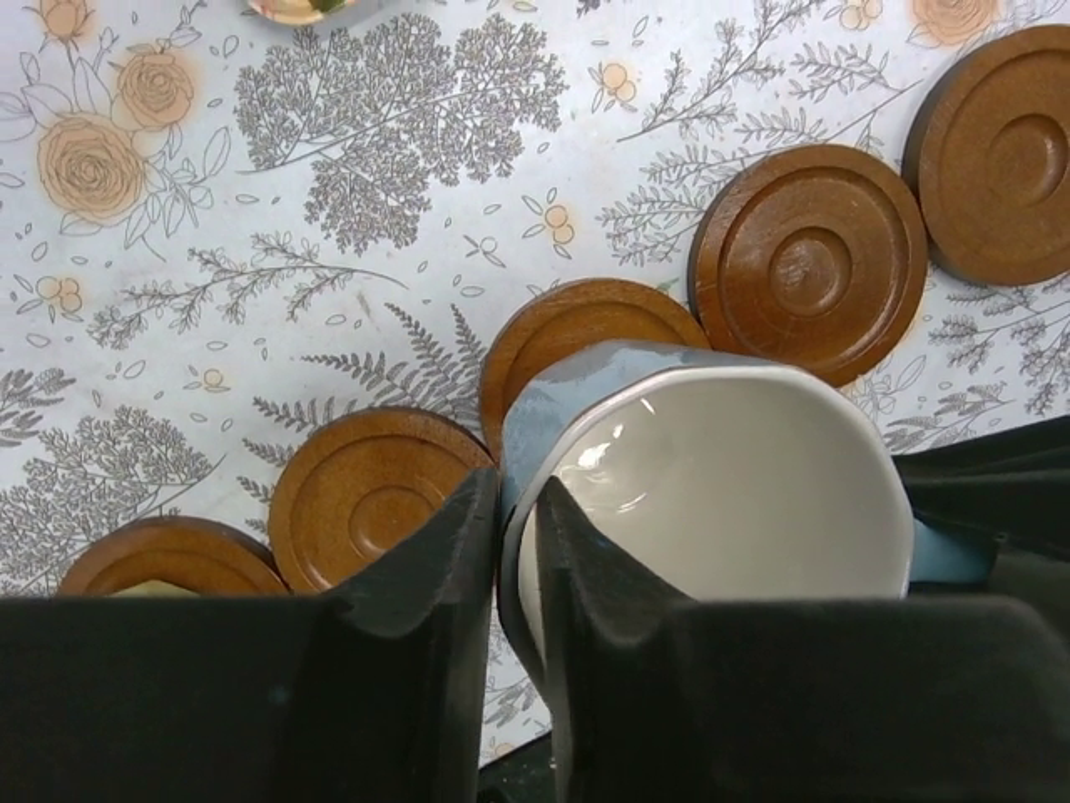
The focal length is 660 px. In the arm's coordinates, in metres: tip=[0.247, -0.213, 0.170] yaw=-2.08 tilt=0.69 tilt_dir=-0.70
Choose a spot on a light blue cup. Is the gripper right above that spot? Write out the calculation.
Light blue cup: at (570, 422)
Going straight down, the gripper lands at: (515, 486)
Error right in the image: about 0.006 m
Error up in the image: about 0.020 m
Image right, in the arm's axes = (cos(yaw), sin(yaw)) = (cos(-2.08), sin(-2.08)) = (-0.487, -0.873)
Image up, in the arm's axes = (-sin(yaw), cos(yaw)) = (0.873, -0.487)
Move = error right * image right + error up * image up = 0.006 * (-0.487, -0.873) + 0.020 * (0.873, -0.487) = (0.015, -0.015) m
Target = tip + move = (0.247, -0.213) + (0.015, -0.015) = (0.262, -0.228) m
Distance to move = sqrt(0.015^2 + (-0.015)^2) = 0.021 m
Lined up (within 0.02 m)? 0.021 >= 0.02, so no
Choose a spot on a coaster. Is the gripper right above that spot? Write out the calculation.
Coaster: at (808, 251)
Going straight down, the gripper lands at: (515, 486)
Error right in the image: about 0.152 m
Error up in the image: about 0.058 m
Image right, in the arm's axes = (cos(yaw), sin(yaw)) = (cos(-2.08), sin(-2.08)) = (-0.487, -0.873)
Image up, in the arm's axes = (-sin(yaw), cos(yaw)) = (0.873, -0.487)
Move = error right * image right + error up * image up = 0.152 * (-0.487, -0.873) + 0.058 * (0.873, -0.487) = (-0.023, -0.161) m
Target = tip + move = (0.247, -0.213) + (-0.023, -0.161) = (0.224, -0.374) m
Distance to move = sqrt((-0.023)^2 + (-0.161)^2) = 0.163 m
Lined up (within 0.02 m)? 0.163 >= 0.02, so no
